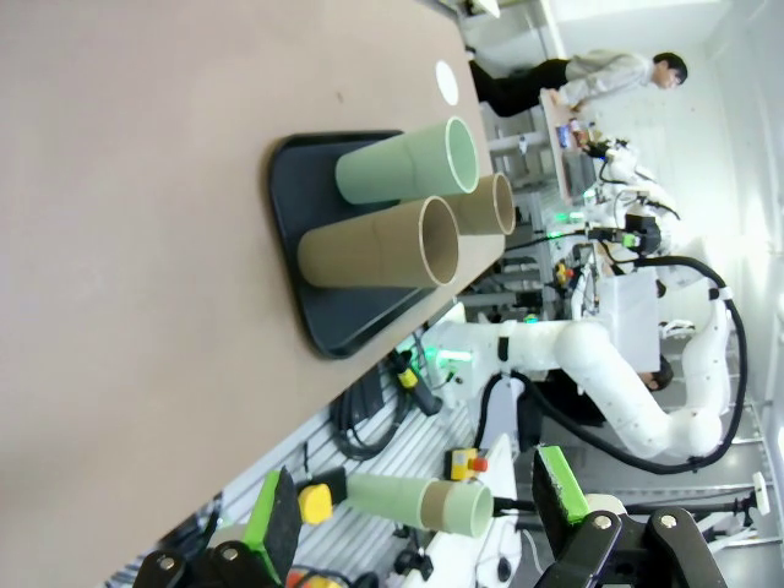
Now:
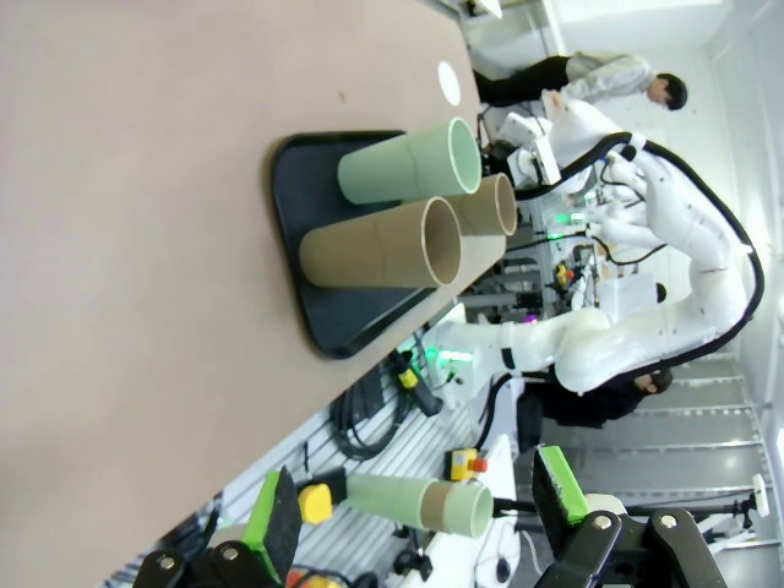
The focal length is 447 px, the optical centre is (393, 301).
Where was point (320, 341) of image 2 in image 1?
[318, 341]
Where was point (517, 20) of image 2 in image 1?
[515, 19]
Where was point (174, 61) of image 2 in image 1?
[171, 63]
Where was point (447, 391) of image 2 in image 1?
[447, 390]
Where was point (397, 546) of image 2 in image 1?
[398, 546]
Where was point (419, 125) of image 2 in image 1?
[417, 125]
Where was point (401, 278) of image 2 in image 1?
[399, 278]
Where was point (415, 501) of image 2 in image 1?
[416, 501]
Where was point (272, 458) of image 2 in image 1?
[272, 459]
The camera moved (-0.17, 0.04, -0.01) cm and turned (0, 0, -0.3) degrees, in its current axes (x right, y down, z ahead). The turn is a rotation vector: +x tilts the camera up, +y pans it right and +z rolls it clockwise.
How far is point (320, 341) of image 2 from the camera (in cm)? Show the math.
Same point in image 1: (318, 341)
Lens distortion: small
With the camera's turn undone = (318, 341) rotated by (0, 0, 0.3) degrees = (318, 341)
Parallax in x = 318 − 320 = -2 px, too small to triangulate
Depth ≈ 48.3 cm
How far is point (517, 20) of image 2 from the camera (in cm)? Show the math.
Same point in image 1: (515, 19)
Lens distortion: too large to triangulate
Depth ≈ 311.9 cm
